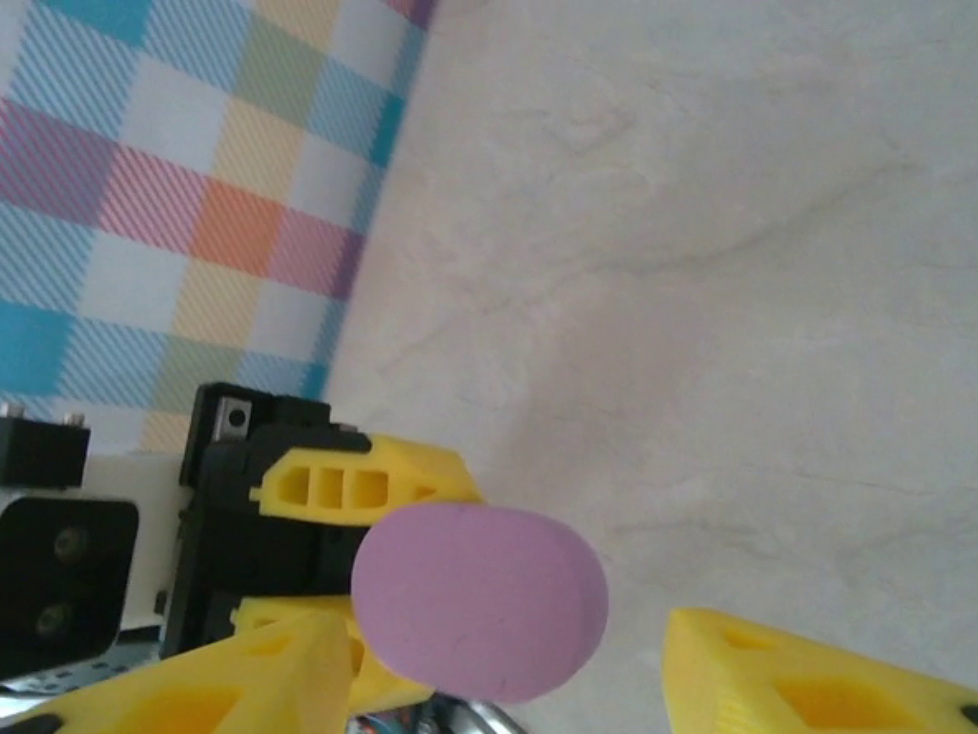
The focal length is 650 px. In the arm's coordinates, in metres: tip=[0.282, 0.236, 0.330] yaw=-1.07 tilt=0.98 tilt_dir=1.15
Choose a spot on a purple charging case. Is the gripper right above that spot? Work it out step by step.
Purple charging case: pixel (480, 599)
Going straight down, the gripper lands at: (933, 584)
Offset right in the picture: about -0.033 m
Offset up in the picture: about 0.004 m
Picture right, in the arm's axes = (cos(yaw), sin(yaw)) = (cos(-1.07), sin(-1.07)) = (0.480, -0.877)
Picture up, in the arm's axes = (-sin(yaw), cos(yaw)) = (0.877, 0.480)
Move = offset right * picture right + offset up * picture up = -0.033 * (0.480, -0.877) + 0.004 * (0.877, 0.480) = (-0.012, 0.031) m
Goal = tip + move = (0.282, 0.236) + (-0.012, 0.031) = (0.270, 0.267) m
Length of the move = sqrt((-0.012)^2 + 0.031^2) = 0.033 m
Lined up (within 0.02 m)? 0.033 >= 0.02, so no
